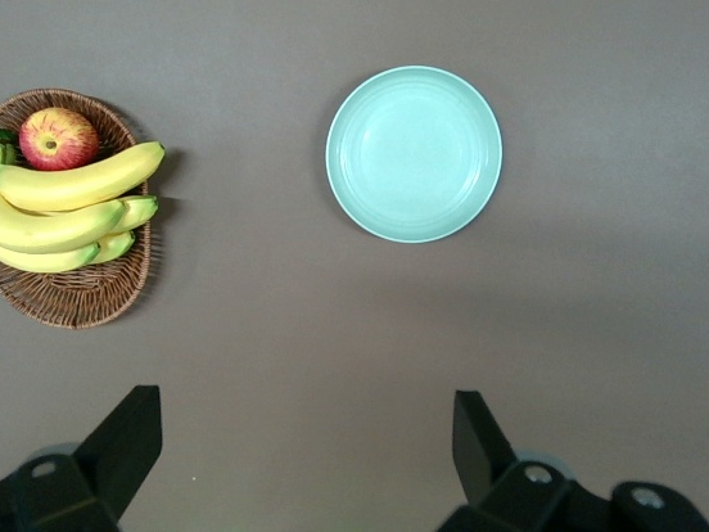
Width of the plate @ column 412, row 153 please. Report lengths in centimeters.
Approximately 20 centimeters.
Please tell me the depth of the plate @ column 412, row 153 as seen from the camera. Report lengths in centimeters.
Approximately 58 centimeters.
